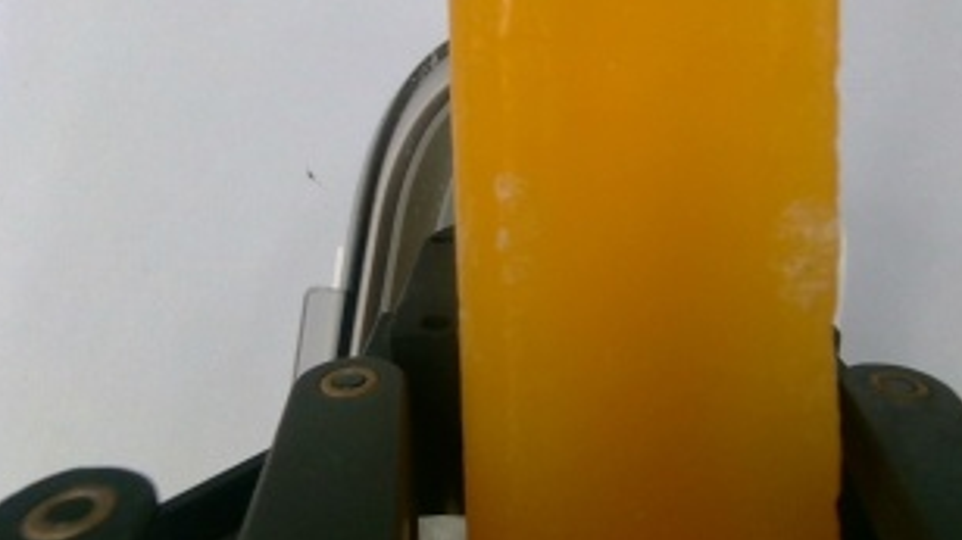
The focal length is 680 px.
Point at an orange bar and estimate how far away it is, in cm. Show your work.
Pixel: (644, 29)
Opposite edges: (459, 297), (834, 295)
Size in the image = √((834 − 459)² + (297 − 295)²) = 375 px
Actual size ≈ 3.9 cm
Distance = focal length × actual size / size in the image = 680 × 3.9 / 375 = 7.1 cm
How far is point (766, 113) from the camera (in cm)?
6.7
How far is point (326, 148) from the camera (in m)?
0.179
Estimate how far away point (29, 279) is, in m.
0.183
